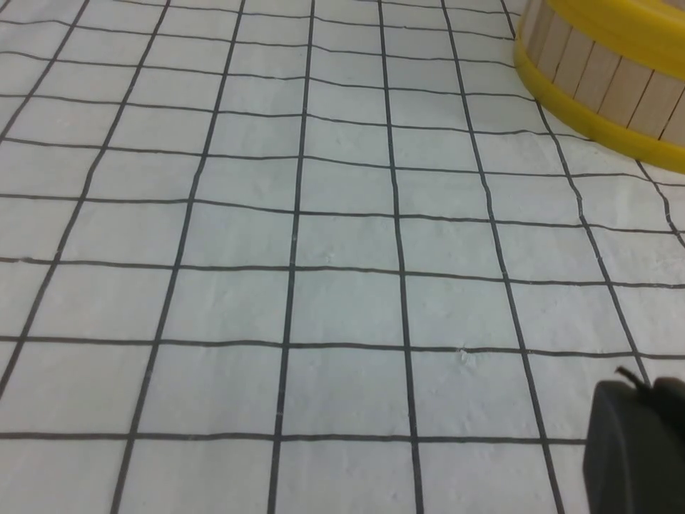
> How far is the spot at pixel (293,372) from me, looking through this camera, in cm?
It's about 25.5 cm away.
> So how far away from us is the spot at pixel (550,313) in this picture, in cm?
The camera is 28.5 cm from the spot at pixel (550,313).
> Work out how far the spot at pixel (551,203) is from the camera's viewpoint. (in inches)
Looks like 13.3 in.
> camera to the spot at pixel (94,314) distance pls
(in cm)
Looks like 26.9 cm.
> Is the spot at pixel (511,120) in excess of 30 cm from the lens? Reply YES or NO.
YES.
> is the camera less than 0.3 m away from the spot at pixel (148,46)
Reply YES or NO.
NO.
